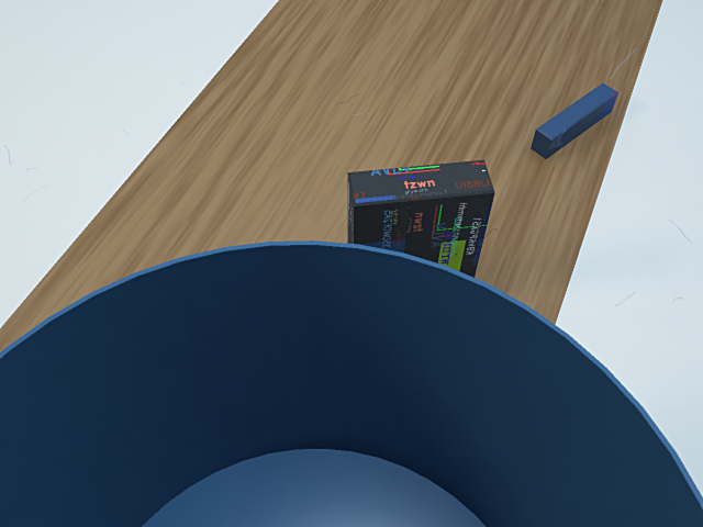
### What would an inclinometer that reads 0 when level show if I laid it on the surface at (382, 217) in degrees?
90

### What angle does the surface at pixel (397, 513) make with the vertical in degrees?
90

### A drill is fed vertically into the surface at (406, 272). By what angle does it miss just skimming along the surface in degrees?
2

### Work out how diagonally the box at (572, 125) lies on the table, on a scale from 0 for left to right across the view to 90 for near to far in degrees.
41

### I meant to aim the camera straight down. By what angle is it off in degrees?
36

